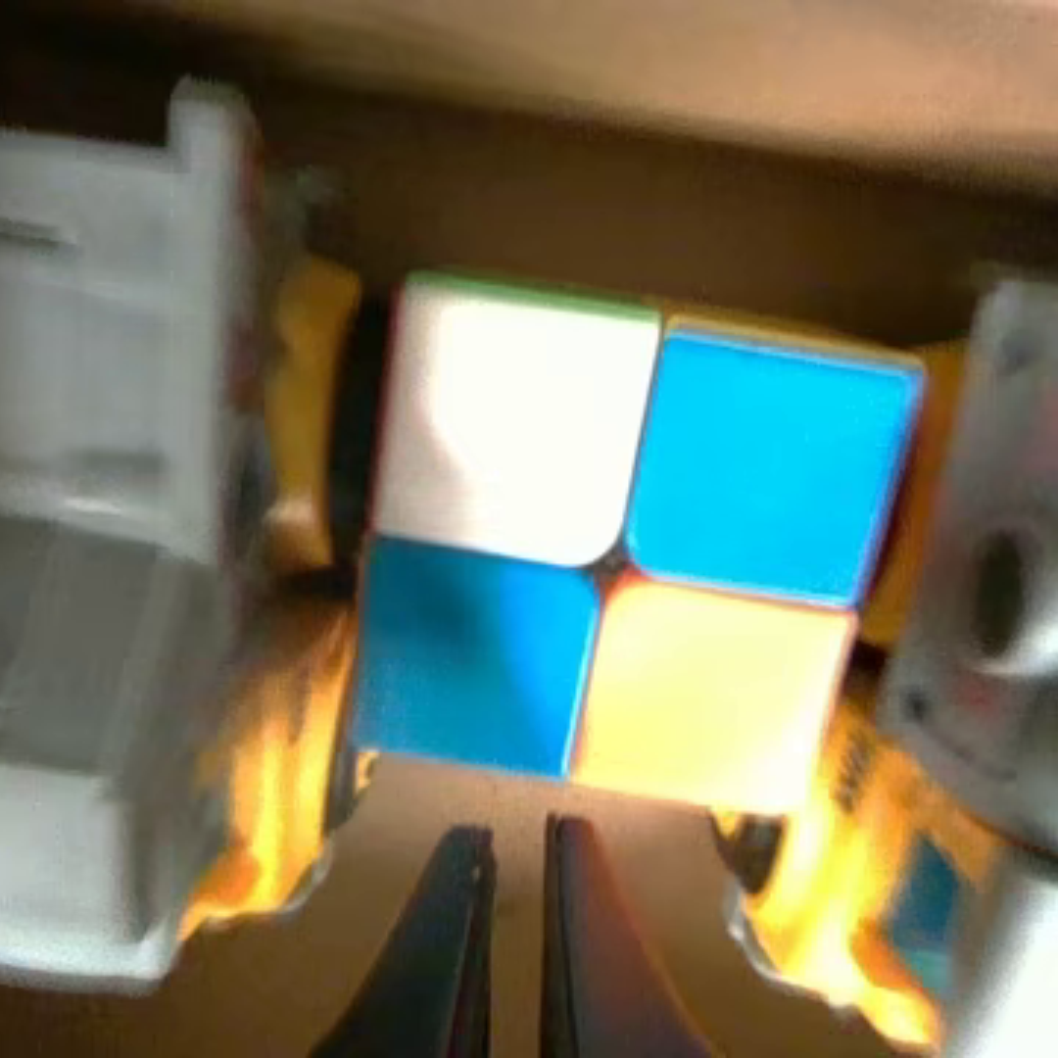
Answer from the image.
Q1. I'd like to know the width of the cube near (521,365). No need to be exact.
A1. About 25 millimetres, judging by the image.

